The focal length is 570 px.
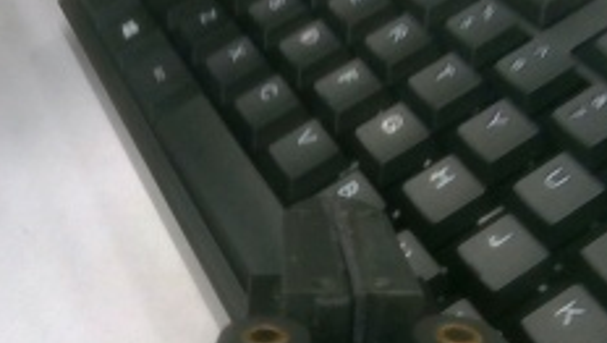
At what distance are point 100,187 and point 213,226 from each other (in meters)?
0.050

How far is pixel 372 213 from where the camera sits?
0.313 ft

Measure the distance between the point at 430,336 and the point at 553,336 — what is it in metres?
0.051

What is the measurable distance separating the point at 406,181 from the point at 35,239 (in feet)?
0.350

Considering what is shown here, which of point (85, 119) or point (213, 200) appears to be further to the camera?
point (85, 119)

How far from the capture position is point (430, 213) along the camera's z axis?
12.4 cm

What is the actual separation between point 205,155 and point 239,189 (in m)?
0.015

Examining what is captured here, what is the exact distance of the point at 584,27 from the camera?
0.487ft

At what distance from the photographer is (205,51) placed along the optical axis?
166 millimetres

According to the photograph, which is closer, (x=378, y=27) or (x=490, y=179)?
(x=490, y=179)

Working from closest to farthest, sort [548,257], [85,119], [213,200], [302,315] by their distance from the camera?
1. [302,315]
2. [548,257]
3. [213,200]
4. [85,119]

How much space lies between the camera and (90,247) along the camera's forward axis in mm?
156

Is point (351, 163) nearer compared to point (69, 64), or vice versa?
point (351, 163)

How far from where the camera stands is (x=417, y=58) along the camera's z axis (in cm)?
15.0

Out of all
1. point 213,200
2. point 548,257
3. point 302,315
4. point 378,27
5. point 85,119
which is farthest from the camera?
point 85,119

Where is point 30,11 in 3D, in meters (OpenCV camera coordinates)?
(-0.105, -0.061, 0.218)

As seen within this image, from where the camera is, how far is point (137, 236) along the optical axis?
156 mm

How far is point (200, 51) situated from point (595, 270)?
4.55 inches

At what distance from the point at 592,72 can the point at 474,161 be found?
0.121ft

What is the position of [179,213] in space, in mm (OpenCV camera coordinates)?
(-31, 11, 142)

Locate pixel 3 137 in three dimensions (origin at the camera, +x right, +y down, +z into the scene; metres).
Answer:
(-0.099, -0.011, 0.184)

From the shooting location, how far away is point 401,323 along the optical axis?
7.3 cm

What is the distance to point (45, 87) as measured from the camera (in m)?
0.194
